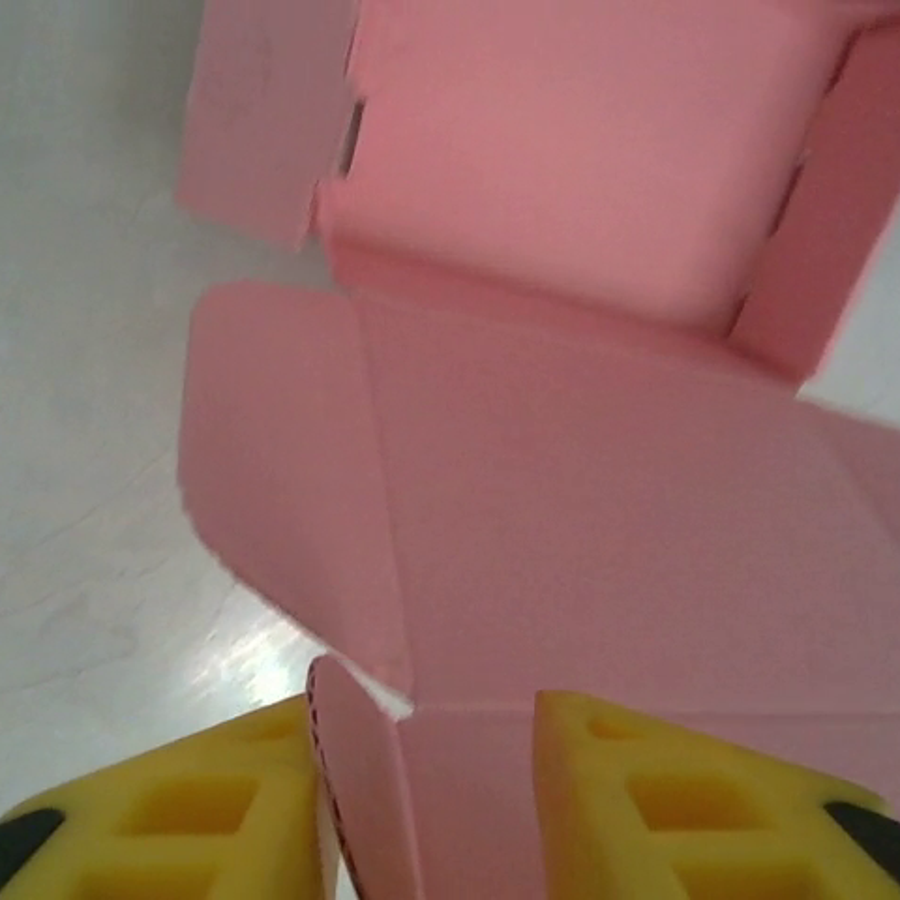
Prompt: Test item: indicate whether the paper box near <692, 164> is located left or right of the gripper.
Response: Right.

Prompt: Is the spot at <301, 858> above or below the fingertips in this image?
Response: Below.

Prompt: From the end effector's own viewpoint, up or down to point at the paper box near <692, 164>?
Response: Up.

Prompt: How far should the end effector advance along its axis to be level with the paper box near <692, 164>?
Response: 175 millimeters.

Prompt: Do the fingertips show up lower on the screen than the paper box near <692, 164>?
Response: Yes.

